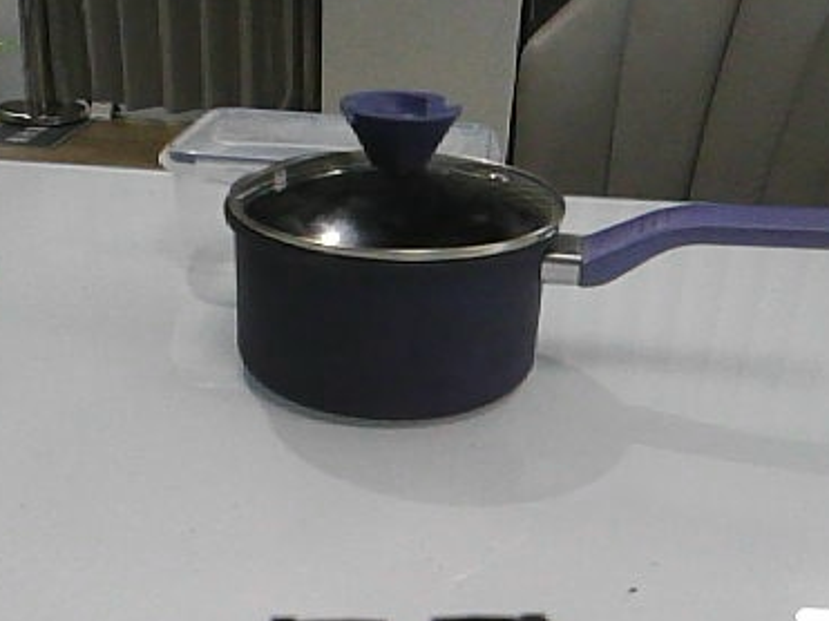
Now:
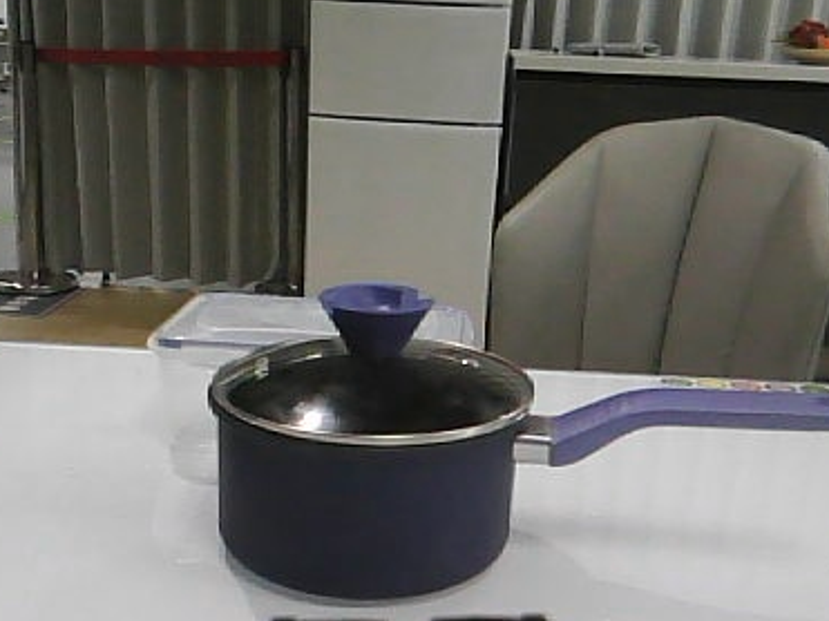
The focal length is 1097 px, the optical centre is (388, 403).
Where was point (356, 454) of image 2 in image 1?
[379, 270]
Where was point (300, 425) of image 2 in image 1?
[321, 239]
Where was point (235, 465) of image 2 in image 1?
[254, 283]
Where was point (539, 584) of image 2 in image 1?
[565, 408]
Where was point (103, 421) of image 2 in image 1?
[117, 242]
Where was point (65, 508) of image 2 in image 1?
[81, 327]
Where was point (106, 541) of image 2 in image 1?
[123, 361]
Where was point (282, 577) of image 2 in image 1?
[304, 397]
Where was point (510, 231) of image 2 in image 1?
[537, 53]
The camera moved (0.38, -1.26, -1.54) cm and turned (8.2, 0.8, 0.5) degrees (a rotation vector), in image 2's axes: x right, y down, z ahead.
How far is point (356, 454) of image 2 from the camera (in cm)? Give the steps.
Same point in image 1: (379, 270)
Lens distortion: small
Corrected for the turn = (379, 270) rotated by (-8.2, -0.8, -0.5) degrees = (363, 428)
Disparity in y = 428 - 454 = -26 px
Pixels from centre = 428 - 403 = 25 px
Depth = (focal length * move down - pixels from centre * move ahead) / disparity = (1097 * (-1.26) - 25 * (-1.54)) / (-26) = (-1382.22 - (-38.5)) / (-26) = -1343.72 / (-26) = 51.7 cm
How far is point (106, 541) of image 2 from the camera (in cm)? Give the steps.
Same point in image 1: (123, 361)
Lens distortion: small
Corrected for the turn = (123, 361) rotated by (-8.2, -0.8, -0.5) degrees = (106, 521)
Disparity in y = 521 - 541 = -20 px
Pixels from centre = 521 - 403 = 118 px
Depth = (focal length * move down - pixels from centre * move ahead) / disparity = (1097 * (-1.26) - 118 * (-1.54)) / (-20) = (-1382.22 - (-181.72)) / (-20) = -1200.5 / (-20) = 60.0 cm
